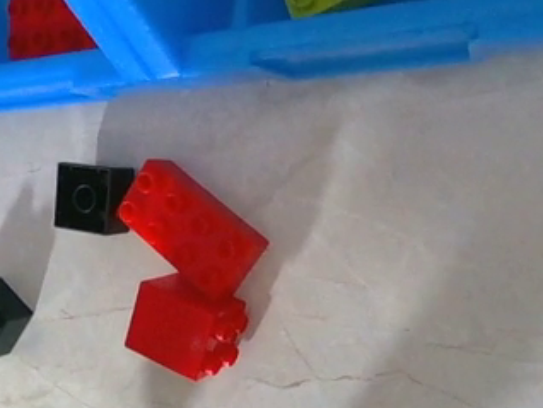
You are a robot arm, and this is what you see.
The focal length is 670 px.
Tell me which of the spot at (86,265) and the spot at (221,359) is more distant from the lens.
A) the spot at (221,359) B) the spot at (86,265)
B)
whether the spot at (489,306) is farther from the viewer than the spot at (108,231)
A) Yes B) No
B)
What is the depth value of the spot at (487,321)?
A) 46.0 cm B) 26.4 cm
B)
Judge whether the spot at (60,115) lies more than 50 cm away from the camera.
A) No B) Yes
A)
